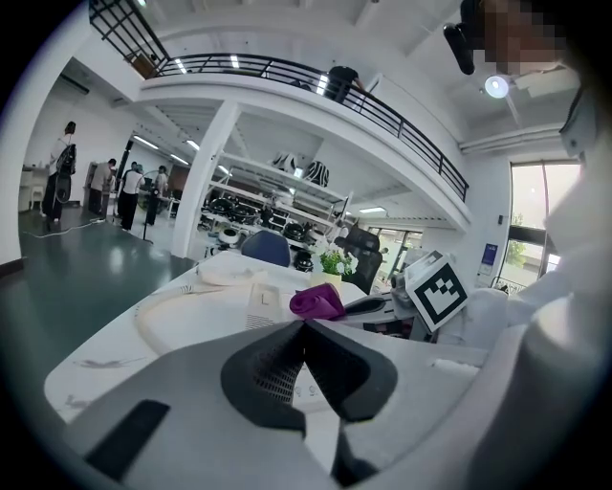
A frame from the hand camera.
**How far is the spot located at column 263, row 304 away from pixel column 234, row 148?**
That's roughly 448.4 centimeters.

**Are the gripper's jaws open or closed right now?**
The gripper looks closed, with the tips of its jaws meeting.

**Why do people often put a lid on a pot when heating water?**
A lid traps heat and steam, so the water boils faster.

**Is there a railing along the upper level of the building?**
Yes, a dark railing runs along the upper level.

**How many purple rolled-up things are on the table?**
There is one purple rolled-up item on the table.

